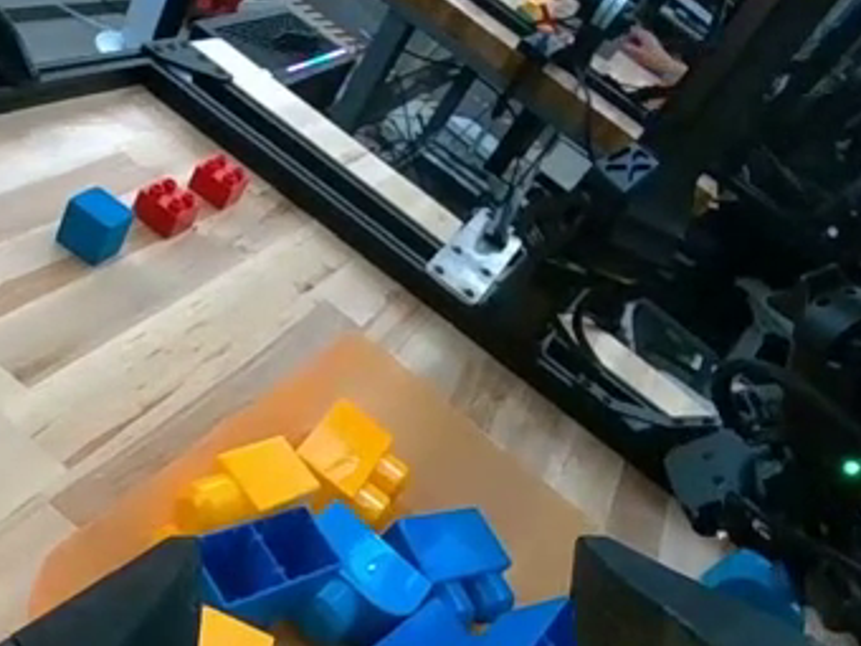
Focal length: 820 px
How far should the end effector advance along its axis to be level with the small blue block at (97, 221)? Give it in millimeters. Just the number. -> 392
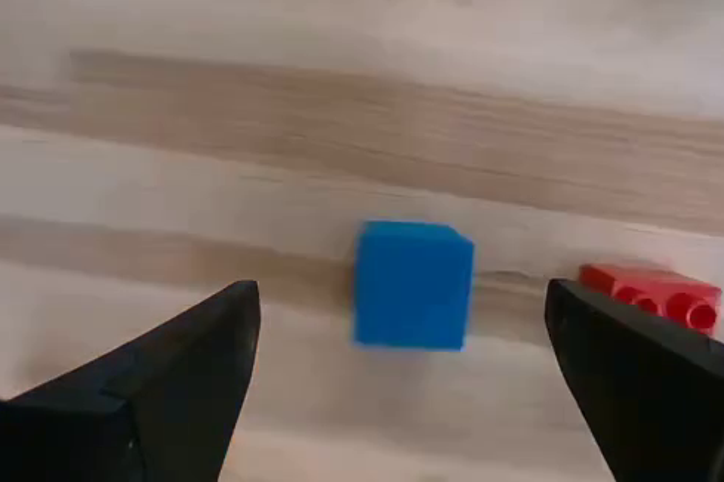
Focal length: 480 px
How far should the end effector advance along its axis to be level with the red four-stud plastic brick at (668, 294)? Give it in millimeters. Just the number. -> 24
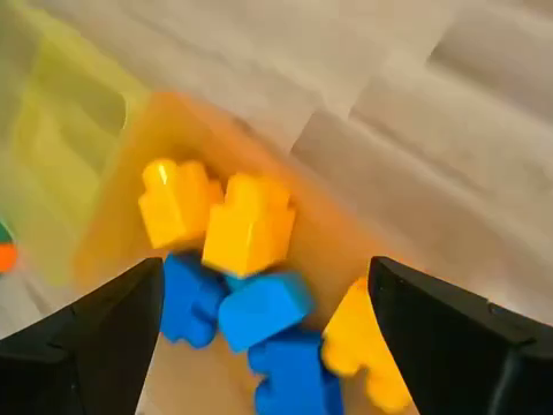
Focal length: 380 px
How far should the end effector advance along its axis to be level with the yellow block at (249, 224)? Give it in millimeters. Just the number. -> 104
